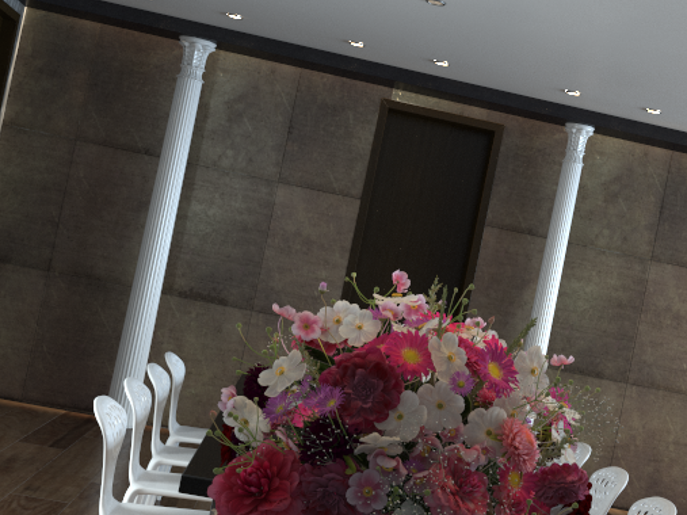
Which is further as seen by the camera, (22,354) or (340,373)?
(22,354)

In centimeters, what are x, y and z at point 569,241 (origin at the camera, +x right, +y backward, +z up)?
(179, -939, 12)

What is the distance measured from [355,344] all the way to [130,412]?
762cm

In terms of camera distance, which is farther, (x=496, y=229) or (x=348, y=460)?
(x=496, y=229)

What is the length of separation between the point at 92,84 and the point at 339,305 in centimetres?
792

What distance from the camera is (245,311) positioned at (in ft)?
30.6

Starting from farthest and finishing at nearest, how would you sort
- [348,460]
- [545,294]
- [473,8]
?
[545,294]
[473,8]
[348,460]

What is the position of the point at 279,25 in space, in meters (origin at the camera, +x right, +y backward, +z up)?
(-0.43, -8.30, 1.58)

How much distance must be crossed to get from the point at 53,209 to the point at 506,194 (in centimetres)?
343

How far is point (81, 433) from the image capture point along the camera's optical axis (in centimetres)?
847

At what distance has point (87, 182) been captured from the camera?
929 cm

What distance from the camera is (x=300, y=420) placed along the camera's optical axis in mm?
1672

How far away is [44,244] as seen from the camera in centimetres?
929

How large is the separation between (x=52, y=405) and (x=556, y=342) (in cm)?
387

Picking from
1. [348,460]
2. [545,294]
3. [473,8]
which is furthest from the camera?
[545,294]

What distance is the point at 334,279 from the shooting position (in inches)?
368

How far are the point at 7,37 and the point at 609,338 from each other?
16.6 feet

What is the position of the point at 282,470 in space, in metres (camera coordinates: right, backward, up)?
(-0.08, -1.56, -0.27)

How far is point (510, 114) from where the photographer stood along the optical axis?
9.34m

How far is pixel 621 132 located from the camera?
9011 millimetres

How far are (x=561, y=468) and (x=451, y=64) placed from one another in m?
6.95

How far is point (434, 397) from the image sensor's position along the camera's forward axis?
1.55 meters

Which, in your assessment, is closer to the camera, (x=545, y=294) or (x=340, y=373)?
(x=340, y=373)
